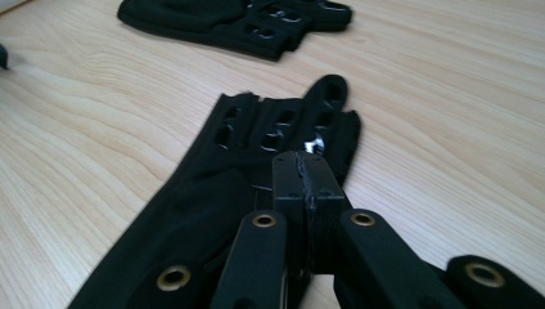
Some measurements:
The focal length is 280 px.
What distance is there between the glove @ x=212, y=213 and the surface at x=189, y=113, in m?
about 0.091 m
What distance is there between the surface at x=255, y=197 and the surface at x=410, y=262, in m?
about 0.102 m
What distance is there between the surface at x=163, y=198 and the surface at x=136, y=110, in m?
about 0.089 m
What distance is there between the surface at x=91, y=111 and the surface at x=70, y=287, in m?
about 0.129 m
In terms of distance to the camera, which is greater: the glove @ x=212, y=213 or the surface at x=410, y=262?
the glove @ x=212, y=213
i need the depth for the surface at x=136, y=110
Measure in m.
about 0.212 m
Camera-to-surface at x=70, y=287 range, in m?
about 0.144 m
